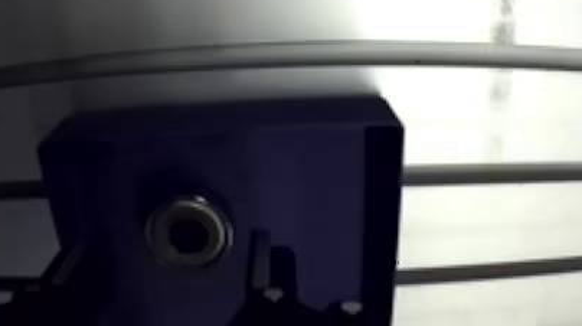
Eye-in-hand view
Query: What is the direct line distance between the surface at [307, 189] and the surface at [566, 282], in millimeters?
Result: roughly 143 millimeters
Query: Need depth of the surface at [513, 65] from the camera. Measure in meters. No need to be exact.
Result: roughly 0.20 meters
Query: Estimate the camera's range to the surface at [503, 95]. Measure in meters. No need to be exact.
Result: roughly 0.21 meters
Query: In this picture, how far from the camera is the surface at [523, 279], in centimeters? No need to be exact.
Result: roughly 24 centimeters
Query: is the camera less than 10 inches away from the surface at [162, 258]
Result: yes
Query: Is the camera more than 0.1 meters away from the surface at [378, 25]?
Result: yes
